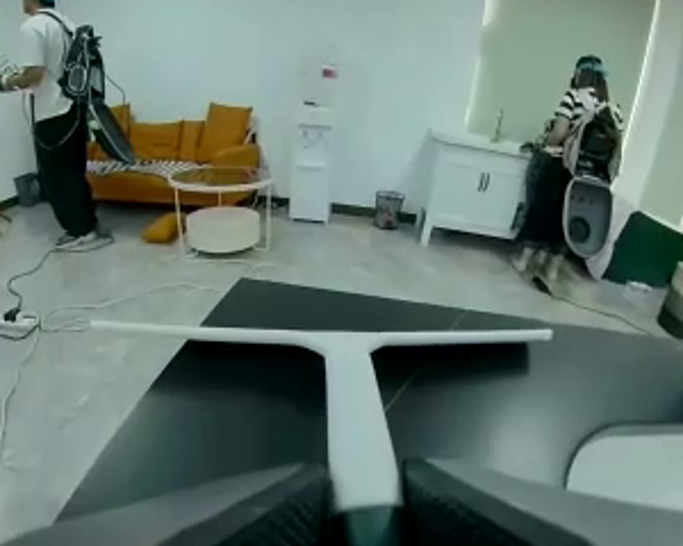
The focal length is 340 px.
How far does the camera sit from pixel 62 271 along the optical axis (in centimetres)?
157.8

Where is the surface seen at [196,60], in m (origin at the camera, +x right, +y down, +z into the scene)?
(-1.109, -1.639, 2.302)

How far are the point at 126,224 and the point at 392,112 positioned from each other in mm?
2063

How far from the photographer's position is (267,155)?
2.596m

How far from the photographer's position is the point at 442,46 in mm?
2120

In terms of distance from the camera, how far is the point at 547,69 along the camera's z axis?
2.116 metres

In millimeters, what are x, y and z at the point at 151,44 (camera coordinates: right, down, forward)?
(-1506, -1824, 2256)

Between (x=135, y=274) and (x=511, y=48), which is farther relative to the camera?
(x=511, y=48)

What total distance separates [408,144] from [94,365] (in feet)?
7.707

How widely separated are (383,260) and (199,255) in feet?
3.523

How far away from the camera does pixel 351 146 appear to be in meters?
2.499

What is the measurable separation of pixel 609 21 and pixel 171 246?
3.498m

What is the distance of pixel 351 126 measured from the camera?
243.4 centimetres

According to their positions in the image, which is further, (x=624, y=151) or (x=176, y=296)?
(x=624, y=151)

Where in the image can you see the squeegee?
(356, 394)

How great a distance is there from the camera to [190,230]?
1.854 metres

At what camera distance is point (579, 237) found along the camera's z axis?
1754mm

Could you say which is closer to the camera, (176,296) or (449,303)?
(176,296)
